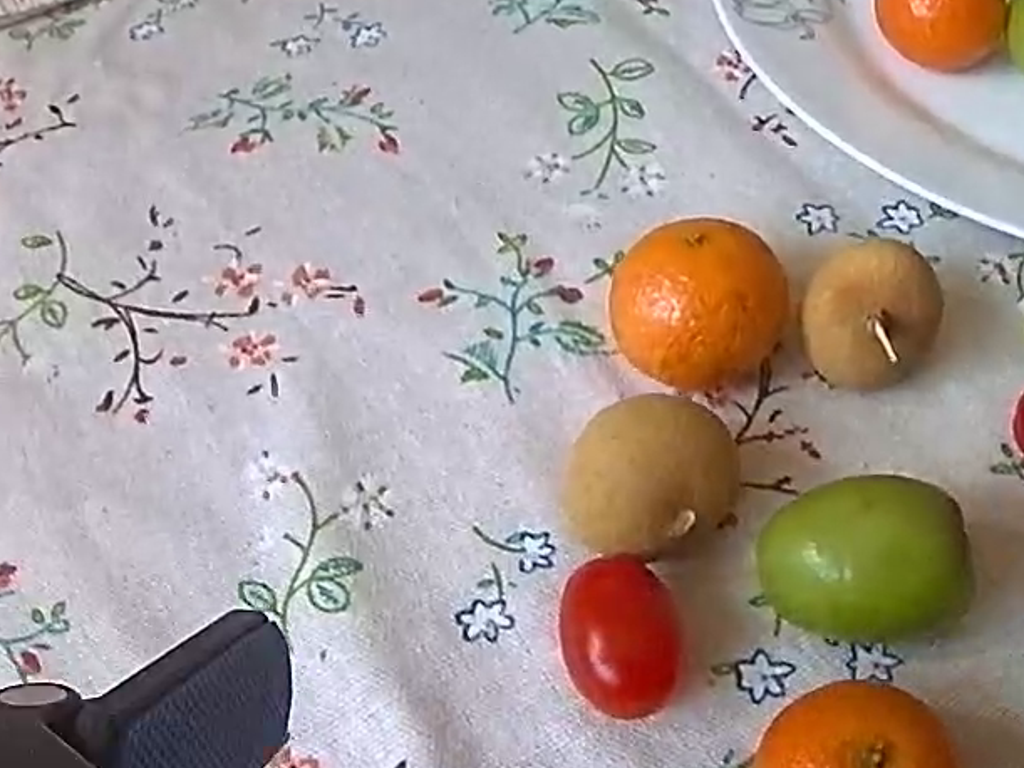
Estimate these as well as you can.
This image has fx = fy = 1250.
Turning the picture 90 degrees anticlockwise into portrait, which half would hold the floral cloth at <148, 249>, the top or bottom? -> bottom
If this photo were printed on thin paper, held up to a light and viewed from the back, on which side would the floral cloth at <148, 249> be: right or left? -> right
